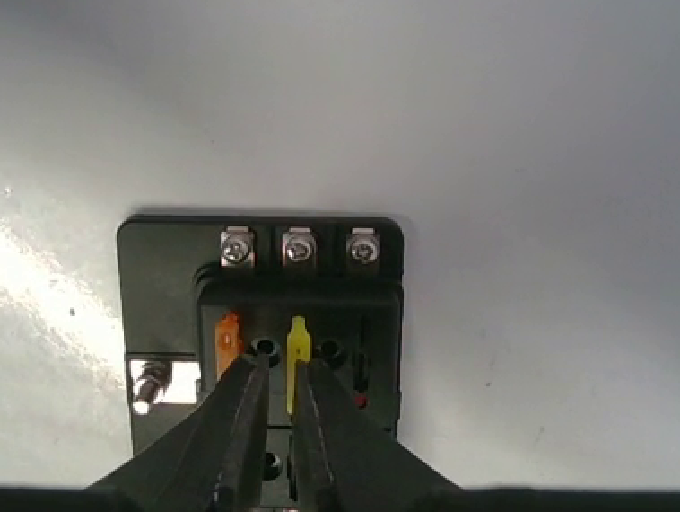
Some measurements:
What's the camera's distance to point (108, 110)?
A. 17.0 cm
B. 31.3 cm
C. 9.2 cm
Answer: A
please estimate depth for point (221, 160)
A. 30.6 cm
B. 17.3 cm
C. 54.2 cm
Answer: B
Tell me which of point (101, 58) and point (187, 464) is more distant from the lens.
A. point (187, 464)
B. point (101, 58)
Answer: B
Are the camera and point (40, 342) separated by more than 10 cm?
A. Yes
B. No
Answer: A
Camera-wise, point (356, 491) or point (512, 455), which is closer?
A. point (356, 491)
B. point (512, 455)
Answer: A
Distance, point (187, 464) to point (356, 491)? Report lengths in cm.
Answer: 2.2 cm.
